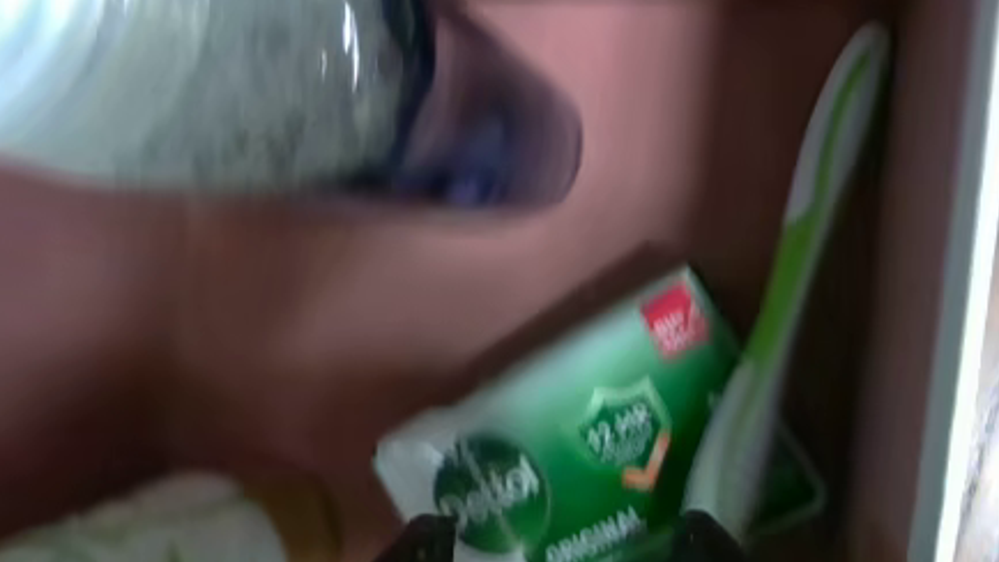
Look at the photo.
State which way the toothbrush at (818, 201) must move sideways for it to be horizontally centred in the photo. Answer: left
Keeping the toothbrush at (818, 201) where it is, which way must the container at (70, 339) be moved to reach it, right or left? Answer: right
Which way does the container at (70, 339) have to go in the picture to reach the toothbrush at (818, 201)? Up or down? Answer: up
